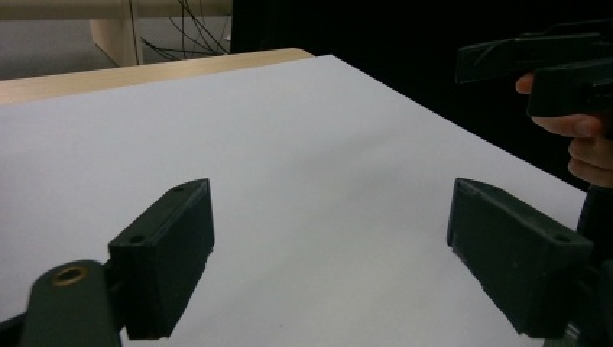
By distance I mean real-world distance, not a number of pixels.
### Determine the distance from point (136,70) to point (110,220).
about 323 millimeters

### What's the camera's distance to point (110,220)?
about 250 millimeters

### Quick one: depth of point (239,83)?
about 480 millimeters

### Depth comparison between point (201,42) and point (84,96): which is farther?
point (201,42)

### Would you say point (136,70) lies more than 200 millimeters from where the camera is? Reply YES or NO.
YES

